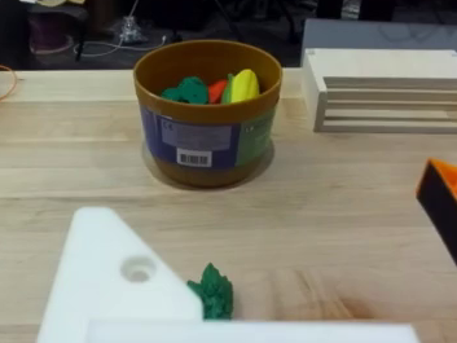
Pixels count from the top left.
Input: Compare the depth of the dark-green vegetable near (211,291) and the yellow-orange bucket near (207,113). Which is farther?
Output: The yellow-orange bucket
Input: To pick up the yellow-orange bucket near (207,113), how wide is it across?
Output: 12.0cm
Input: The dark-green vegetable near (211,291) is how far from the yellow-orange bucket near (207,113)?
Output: 14.3cm
